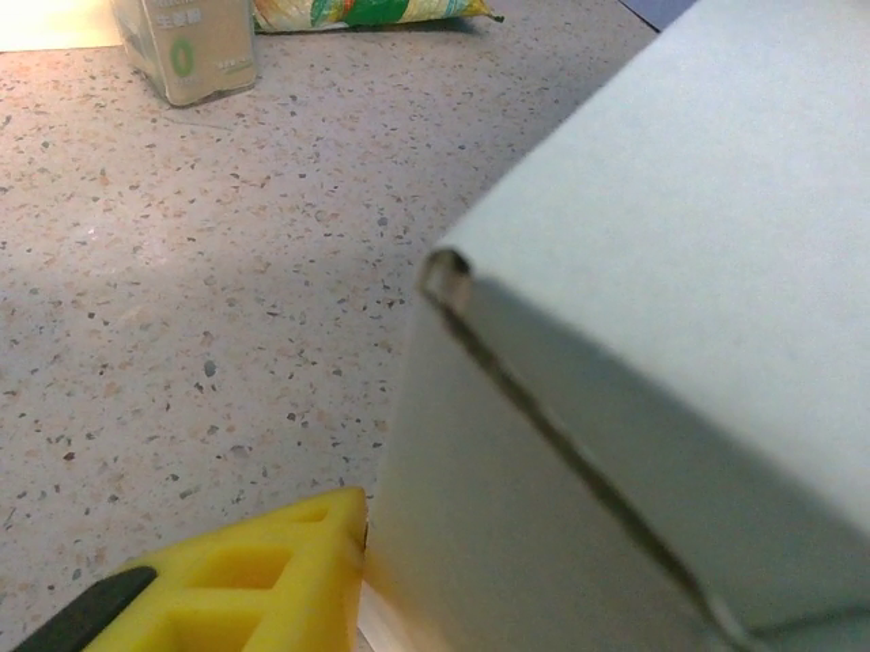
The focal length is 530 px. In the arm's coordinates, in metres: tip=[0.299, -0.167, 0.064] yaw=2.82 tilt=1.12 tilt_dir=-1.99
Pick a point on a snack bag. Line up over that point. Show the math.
Snack bag: pixel (286, 19)
Spot straight below the gripper: (401, 580)
Gap right in the image ≈ -0.071 m
Gap up in the image ≈ 0.245 m
Image right, in the arm's axes = (cos(yaw), sin(yaw)) = (cos(2.82), sin(2.82)) = (-0.949, 0.316)
Image up, in the arm's axes = (-sin(yaw), cos(yaw)) = (-0.316, -0.949)
Move = gap right · image right + gap up · image up = -0.071 · (-0.949, 0.316) + 0.245 · (-0.316, -0.949) = (-0.010, -0.255) m
New position = tip + move = (0.299, -0.167) + (-0.010, -0.255) = (0.289, -0.422) m
Length of the move = √((-0.010)² + (-0.255)²) = 0.255 m
Already lined up (within 0.02 m)? 0.255 ≥ 0.02, so no
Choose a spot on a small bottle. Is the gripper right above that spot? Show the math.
Small bottle: pixel (192, 46)
Spot straight below the gripper: (401, 580)
Gap right in the image ≈ -0.095 m
Gap up in the image ≈ 0.179 m
Image right, in the arm's axes = (cos(yaw), sin(yaw)) = (cos(2.82), sin(2.82)) = (-0.949, 0.316)
Image up, in the arm's axes = (-sin(yaw), cos(yaw)) = (-0.316, -0.949)
Move = gap right · image right + gap up · image up = -0.095 · (-0.949, 0.316) + 0.179 · (-0.316, -0.949) = (0.034, -0.200) m
New position = tip + move = (0.299, -0.167) + (0.034, -0.200) = (0.333, -0.367) m
Length of the move = √(0.034² + (-0.200)²) = 0.203 m
Lined up (within 0.02 m)? 0.203 ≥ 0.02, so no
